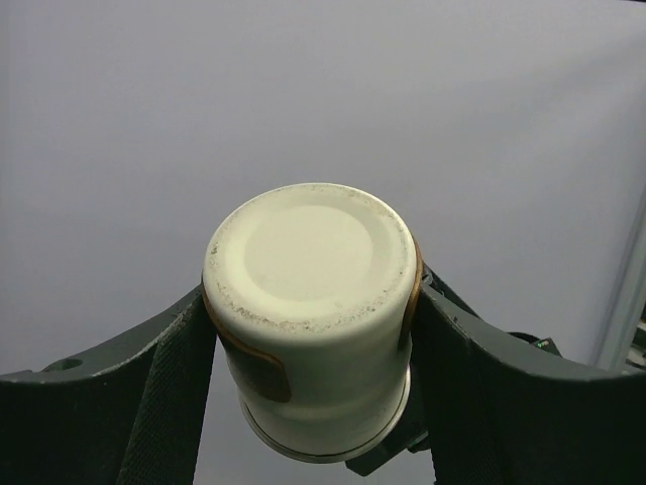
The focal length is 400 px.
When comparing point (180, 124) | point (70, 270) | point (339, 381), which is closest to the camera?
point (339, 381)

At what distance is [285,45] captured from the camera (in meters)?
0.560

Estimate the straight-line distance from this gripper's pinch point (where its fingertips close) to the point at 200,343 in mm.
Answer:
46

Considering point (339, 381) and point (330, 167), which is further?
point (330, 167)

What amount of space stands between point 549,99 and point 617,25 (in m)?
0.121

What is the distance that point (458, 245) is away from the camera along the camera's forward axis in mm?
586

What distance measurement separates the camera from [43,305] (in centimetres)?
66.9

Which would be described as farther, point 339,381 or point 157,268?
point 157,268

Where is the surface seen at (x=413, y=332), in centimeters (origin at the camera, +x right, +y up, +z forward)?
(3.2, -3.1, 14.0)

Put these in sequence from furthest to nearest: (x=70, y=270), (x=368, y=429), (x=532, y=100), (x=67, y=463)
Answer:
(x=70, y=270) > (x=532, y=100) > (x=368, y=429) > (x=67, y=463)

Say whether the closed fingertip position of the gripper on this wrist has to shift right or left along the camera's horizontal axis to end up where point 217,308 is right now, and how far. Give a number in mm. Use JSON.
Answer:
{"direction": "left", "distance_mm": 26}

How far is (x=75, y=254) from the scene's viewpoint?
0.648 m

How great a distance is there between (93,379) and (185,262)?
59.2 cm

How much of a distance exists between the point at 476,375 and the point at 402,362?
46mm

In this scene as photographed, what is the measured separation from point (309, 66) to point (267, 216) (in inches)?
19.56

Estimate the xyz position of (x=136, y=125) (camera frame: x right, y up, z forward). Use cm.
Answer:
(-28.4, 18.1, 59.8)

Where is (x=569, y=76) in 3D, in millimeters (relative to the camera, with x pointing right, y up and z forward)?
(338, 231, 538)

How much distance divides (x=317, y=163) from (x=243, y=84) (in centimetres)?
15.6

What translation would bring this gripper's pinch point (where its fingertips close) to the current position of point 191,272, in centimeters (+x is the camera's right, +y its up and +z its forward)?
(-20.8, -2.6, 48.2)

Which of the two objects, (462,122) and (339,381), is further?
(462,122)

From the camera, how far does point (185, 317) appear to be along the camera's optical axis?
4.31 inches

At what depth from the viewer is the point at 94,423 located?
0.064 meters

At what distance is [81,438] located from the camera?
6.1cm

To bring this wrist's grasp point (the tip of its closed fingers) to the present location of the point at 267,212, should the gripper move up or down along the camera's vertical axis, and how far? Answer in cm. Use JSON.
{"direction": "up", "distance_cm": 2.9}

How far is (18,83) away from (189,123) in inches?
10.80

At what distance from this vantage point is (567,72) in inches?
21.17

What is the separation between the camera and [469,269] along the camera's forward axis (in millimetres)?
590
